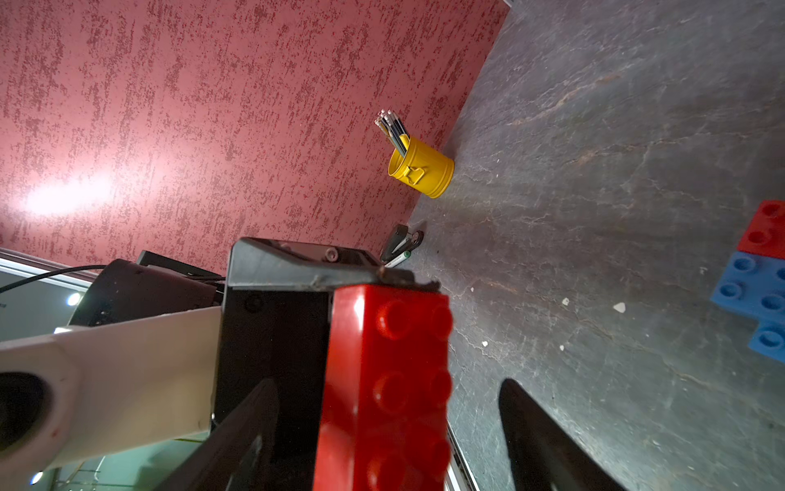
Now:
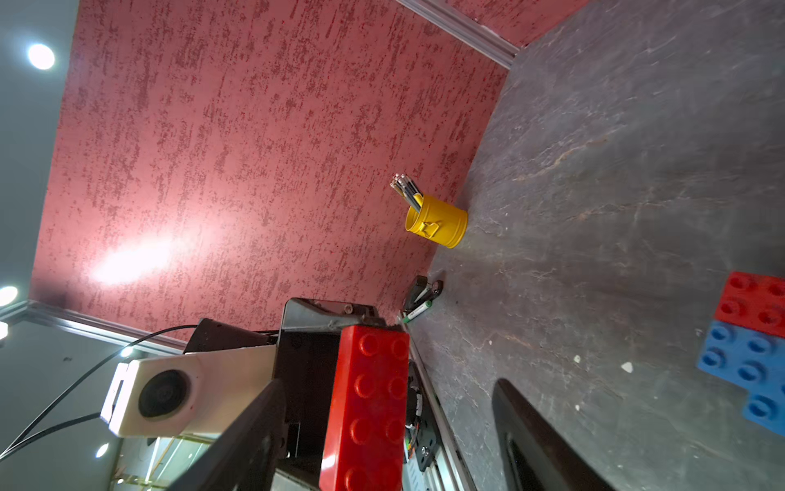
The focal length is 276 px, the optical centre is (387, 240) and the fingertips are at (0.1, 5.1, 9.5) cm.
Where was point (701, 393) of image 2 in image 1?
[698, 329]
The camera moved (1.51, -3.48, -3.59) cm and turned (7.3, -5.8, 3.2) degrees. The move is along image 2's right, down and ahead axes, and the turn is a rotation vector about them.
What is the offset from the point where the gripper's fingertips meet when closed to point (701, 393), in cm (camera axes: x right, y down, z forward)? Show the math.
Match in image 1: (698, 329)
Lens distortion: small
Without the rotation = (698, 329) rotated by (-7.3, 5.8, -3.2) degrees = (796, 363)
Shift in x = 796 − 701 = 95 px
Pixels from centre = 796 − 387 = 409 px
Depth = (focal length × move right − pixels from centre × move ahead) / shift = (276 × 1.51 − 409 × (-3.59)) / 95 = (416.76 − (-1468.31)) / 95 = 1885.07 / 95 = 19.8 cm
Right of the camera ≈ 22.7 cm
Down from the camera ≈ 10.3 cm
From the fingertips = (right, down, depth) − fingertips = (22.7, 10.3, 19.8) − (0.1, 5.1, 9.5) = (22.6, 5.2, 10.3) cm
Between the fingers? no
